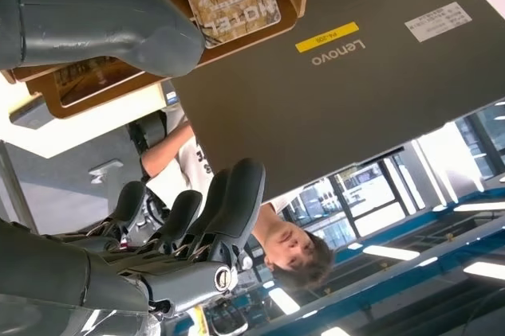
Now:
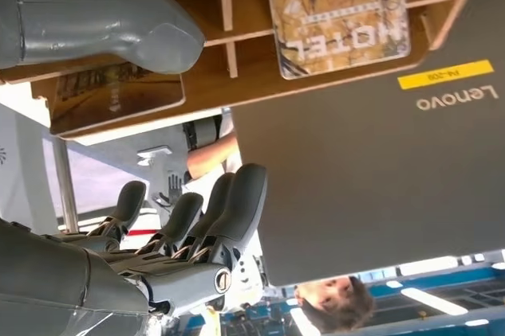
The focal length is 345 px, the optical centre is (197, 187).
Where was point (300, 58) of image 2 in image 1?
[215, 33]
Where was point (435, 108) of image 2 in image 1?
[325, 62]
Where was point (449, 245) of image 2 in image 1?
[351, 156]
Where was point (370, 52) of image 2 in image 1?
[257, 22]
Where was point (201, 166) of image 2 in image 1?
[157, 163]
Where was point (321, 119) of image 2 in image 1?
[246, 84]
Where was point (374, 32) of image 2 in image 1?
[257, 9]
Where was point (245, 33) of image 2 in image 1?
hidden
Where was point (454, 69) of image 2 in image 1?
[333, 32]
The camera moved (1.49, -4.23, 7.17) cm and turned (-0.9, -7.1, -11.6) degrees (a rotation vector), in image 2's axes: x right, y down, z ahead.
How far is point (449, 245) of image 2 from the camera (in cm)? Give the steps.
Same point in image 1: (351, 156)
Lens distortion: small
With the camera's turn undone = (351, 156) rotated by (0.9, 7.1, 11.6) degrees = (409, 187)
Disparity in y = 187 - 245 = -58 px
Pixels from centre = 187 - 187 = 0 px
Depth = (focal length * move down - pixels from centre * move ahead) / disparity = (345 * (-4.23) - 0 * 7.17) / (-58) = (-1459.35 - 0) / (-58) = -1459.35 / (-58) = 25.2 cm
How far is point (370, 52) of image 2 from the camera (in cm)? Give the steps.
Same point in image 1: (257, 22)
Lens distortion: small
With the camera's turn undone = (257, 22) rotated by (0.9, 7.1, 11.6) degrees = (337, 30)
Disparity in x = 337 - 370 = -33 px
Pixels from centre = 337 - 197 = 140 px
Depth = (focal length * move right - pixels from centre * move ahead) / disparity = (345 * 1.49 - 140 * 7.17) / (-33) = (514.05 - 1003.8) / (-33) = -489.75 / (-33) = 14.8 cm
